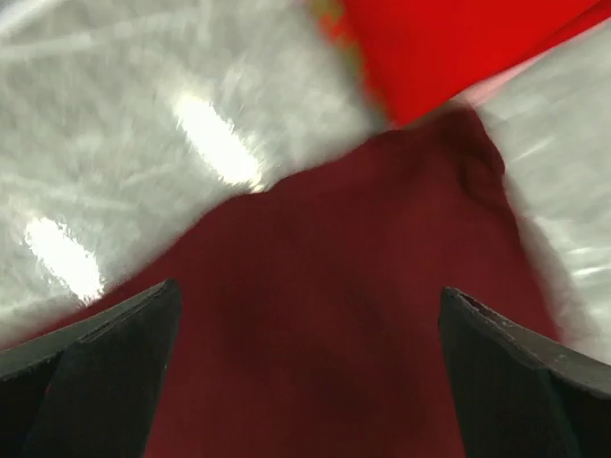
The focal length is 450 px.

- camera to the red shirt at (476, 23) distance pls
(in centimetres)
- approx. 22.2 cm
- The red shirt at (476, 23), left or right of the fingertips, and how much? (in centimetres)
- right by 7.9 cm
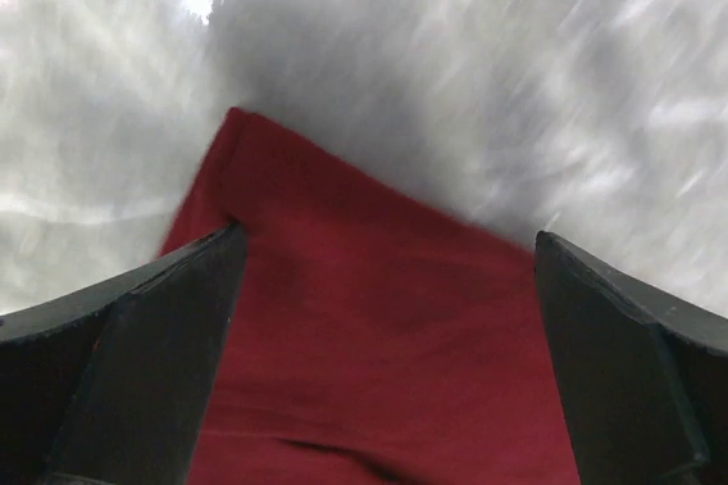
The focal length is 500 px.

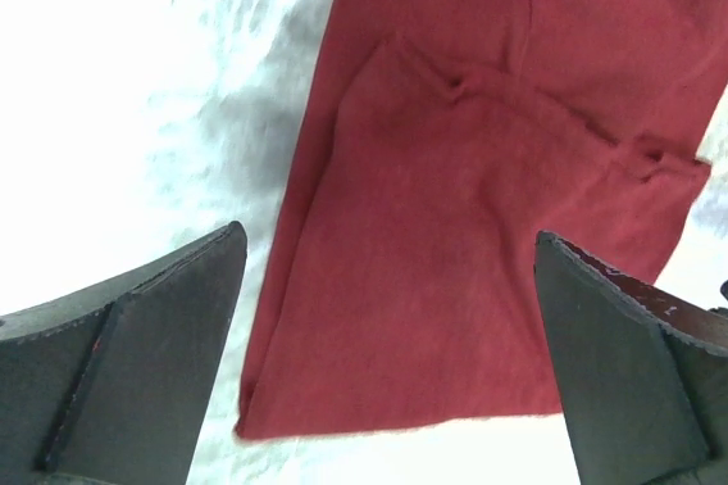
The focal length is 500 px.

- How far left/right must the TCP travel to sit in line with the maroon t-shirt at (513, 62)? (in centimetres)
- right by 5.1 cm
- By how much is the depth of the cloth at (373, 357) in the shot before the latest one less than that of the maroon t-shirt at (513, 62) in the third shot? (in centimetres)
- 3.3 cm
